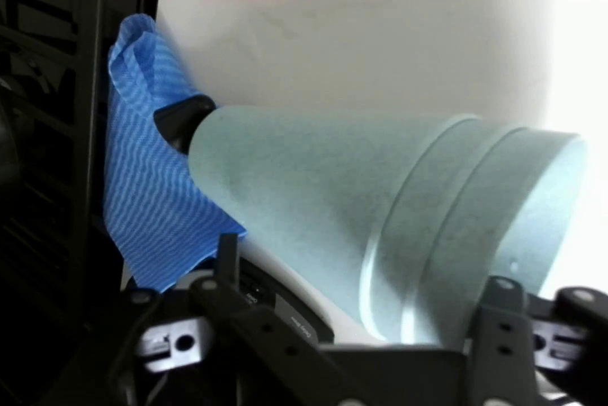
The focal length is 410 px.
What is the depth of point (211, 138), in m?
0.202
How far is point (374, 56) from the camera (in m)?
0.211
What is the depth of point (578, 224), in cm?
18.5
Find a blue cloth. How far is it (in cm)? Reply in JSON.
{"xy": [166, 224], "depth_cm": 28.5}
